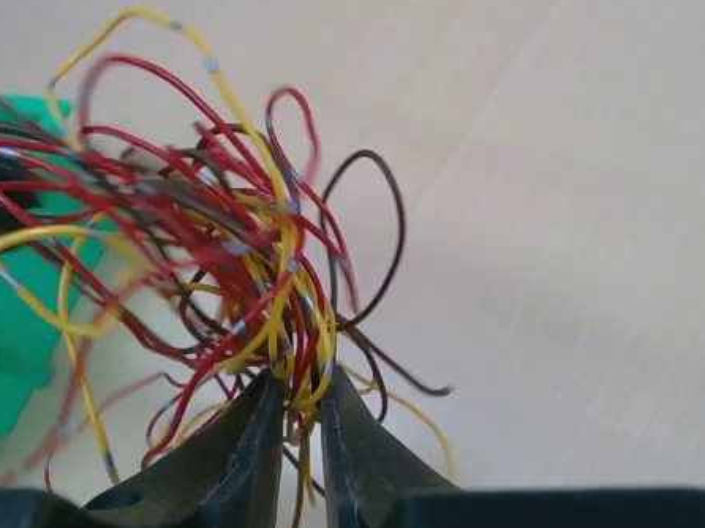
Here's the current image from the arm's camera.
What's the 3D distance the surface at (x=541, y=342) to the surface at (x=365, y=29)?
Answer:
They're about 22.8 cm apart.
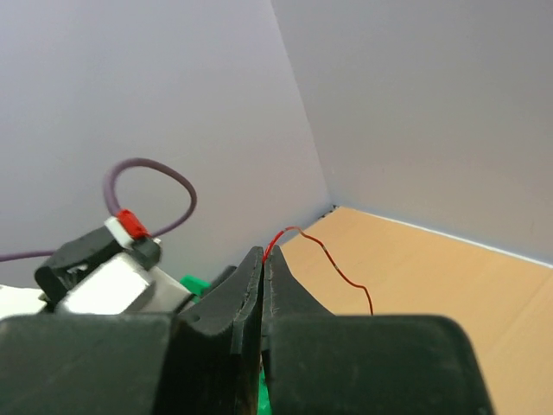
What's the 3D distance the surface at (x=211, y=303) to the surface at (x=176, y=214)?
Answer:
They're about 70.3 cm apart.
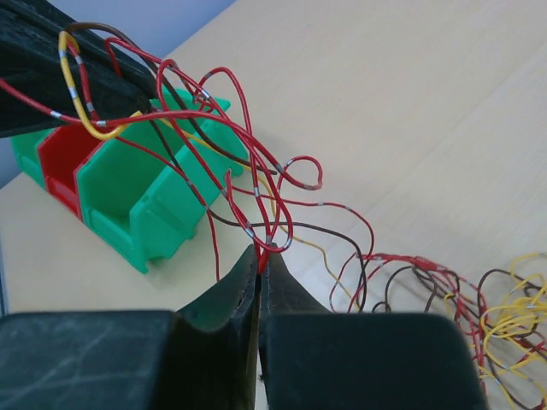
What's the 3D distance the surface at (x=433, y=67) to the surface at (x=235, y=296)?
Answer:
They're about 37.7 cm apart.
